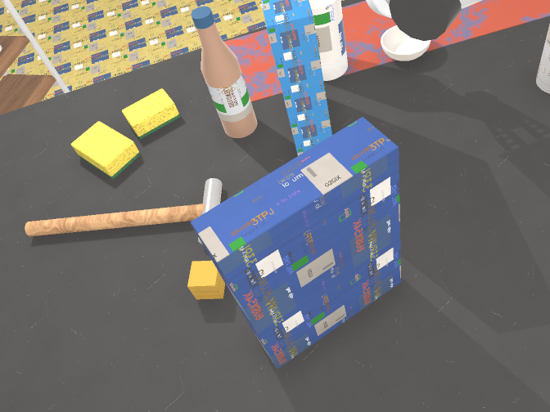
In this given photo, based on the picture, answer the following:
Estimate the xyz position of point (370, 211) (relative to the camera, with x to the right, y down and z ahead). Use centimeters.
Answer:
(9.8, 0.6, 54.2)

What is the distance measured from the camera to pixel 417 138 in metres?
0.85

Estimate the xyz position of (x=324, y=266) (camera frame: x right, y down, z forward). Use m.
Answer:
(0.053, 0.064, 0.564)

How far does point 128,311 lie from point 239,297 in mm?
313

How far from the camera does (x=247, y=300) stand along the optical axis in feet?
1.72

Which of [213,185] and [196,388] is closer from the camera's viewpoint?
[196,388]

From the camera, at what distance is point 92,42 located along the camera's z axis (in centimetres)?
269.1

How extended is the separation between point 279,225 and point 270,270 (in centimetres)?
6.2

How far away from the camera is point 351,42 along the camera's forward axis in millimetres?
1021

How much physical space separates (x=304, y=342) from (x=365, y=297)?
96mm

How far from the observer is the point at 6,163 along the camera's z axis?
1.01 meters

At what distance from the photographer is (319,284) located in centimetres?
58.4

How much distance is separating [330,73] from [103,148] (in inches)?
16.62

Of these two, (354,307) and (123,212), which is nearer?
(354,307)

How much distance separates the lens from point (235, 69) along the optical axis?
827 mm

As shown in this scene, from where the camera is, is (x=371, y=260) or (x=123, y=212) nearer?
(x=371, y=260)

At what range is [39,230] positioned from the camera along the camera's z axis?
0.86 m
